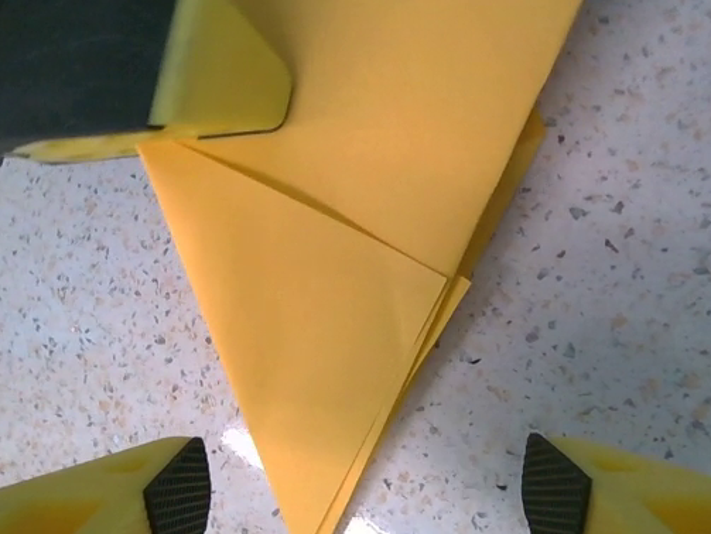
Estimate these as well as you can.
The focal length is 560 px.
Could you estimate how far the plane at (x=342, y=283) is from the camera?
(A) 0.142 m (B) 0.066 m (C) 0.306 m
(A) 0.142 m
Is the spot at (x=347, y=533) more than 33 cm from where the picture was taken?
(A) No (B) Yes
(A) No
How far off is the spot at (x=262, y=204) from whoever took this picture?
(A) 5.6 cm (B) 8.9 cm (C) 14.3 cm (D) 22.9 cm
(C) 14.3 cm
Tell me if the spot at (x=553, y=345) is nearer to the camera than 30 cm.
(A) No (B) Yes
(B) Yes
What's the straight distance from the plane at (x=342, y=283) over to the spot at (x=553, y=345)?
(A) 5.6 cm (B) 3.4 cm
(A) 5.6 cm
